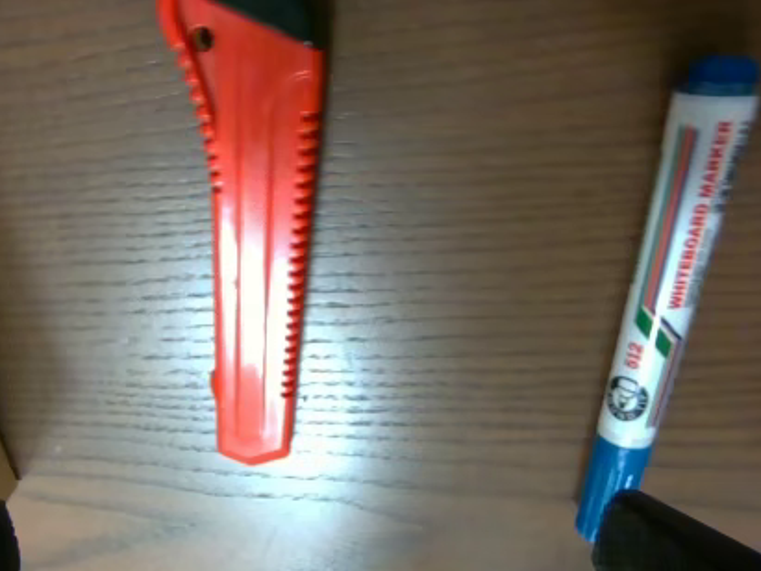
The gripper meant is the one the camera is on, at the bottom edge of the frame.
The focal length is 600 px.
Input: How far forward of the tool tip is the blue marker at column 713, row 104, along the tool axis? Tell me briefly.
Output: Something like 6.4cm.
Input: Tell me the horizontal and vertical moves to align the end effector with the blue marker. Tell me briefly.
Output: About 8.9cm right and 6.1cm up.
